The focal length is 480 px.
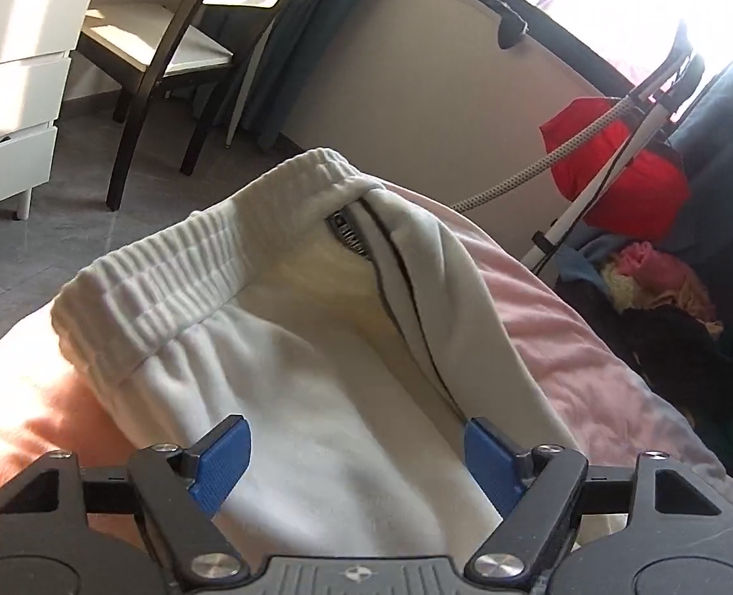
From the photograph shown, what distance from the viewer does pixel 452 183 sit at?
1.559 metres

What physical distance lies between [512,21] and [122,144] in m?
1.166

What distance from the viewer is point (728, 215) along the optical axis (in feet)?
3.735

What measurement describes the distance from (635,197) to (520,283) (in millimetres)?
797

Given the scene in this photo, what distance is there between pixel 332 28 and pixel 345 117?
1.060ft

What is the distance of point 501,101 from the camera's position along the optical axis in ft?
4.543

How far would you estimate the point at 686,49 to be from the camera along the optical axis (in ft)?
2.320

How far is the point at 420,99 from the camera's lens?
4.860 ft

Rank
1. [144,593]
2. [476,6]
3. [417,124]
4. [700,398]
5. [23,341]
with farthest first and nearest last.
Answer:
1. [417,124]
2. [476,6]
3. [700,398]
4. [23,341]
5. [144,593]

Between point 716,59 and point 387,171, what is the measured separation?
4.018ft

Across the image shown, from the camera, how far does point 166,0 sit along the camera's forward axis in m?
1.179

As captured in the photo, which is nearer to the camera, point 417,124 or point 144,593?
point 144,593

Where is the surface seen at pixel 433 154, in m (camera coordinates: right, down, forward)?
(0.223, -0.473, 1.544)

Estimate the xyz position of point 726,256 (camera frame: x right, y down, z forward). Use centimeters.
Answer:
(113.2, -13.8, 121.1)

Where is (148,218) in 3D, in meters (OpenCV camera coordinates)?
(-0.591, -0.217, 1.209)

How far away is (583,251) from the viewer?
127.5cm

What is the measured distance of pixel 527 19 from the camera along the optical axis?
1.310 m

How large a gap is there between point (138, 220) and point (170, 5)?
691 mm

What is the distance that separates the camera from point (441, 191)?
158.9cm

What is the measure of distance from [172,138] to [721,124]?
174.2 centimetres

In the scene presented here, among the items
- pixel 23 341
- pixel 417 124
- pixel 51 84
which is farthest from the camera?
pixel 417 124

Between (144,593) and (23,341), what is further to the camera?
(23,341)

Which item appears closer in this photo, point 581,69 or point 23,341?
point 23,341
